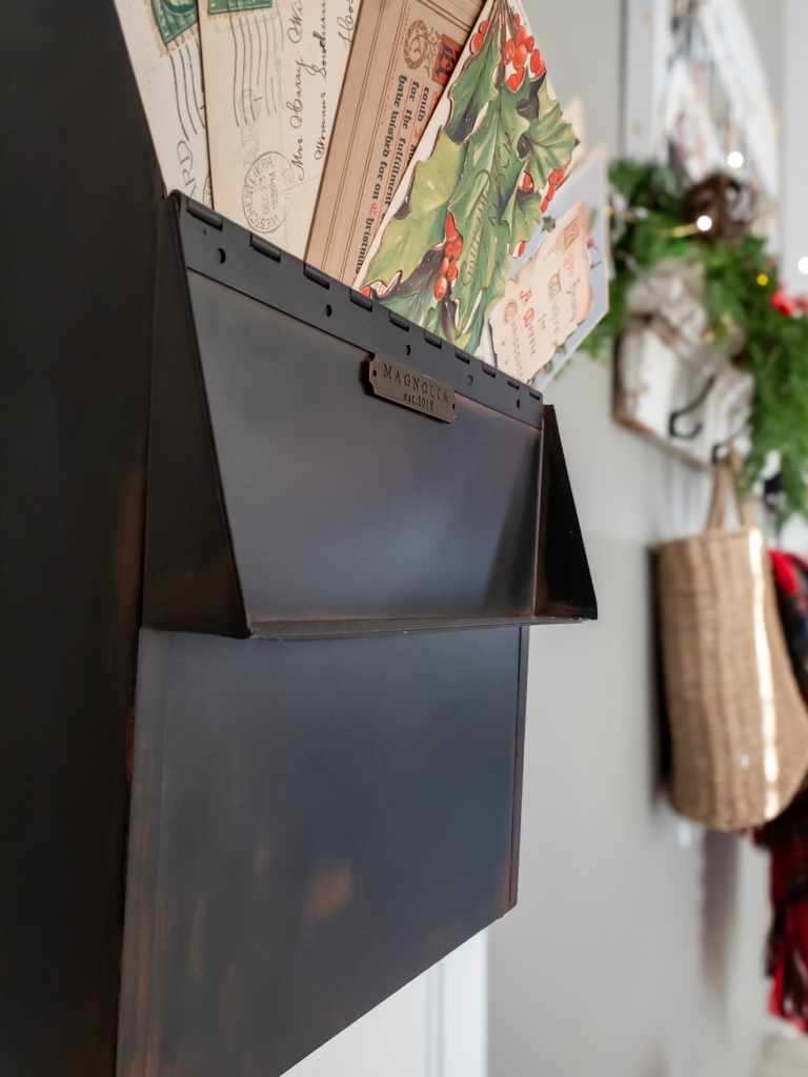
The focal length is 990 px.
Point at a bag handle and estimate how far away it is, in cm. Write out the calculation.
Position in the image: (724, 491)
Edges: (723, 529), (727, 451)
Size in pixels = sqrt((727 - 723)^2 + (529 - 451)^2) = 78 px
Real size ≈ 10.1 cm
Depth = focal length * real size / size in pixels = 990 * 10.1 / 78 = 128.2 cm
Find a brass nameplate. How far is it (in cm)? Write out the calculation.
Position in the image: (411, 389)
Edges: (370, 368), (456, 411)
Size in pixels = sqrt((456 - 370)^2 + (411 - 368)^2) = 96 px
Real size ≈ 4.5 cm
Depth = focal length * real size / size in pixels = 990 * 4.5 / 96 = 46.4 cm
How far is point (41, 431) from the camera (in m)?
0.406
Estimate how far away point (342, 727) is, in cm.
44.7
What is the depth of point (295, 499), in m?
0.400
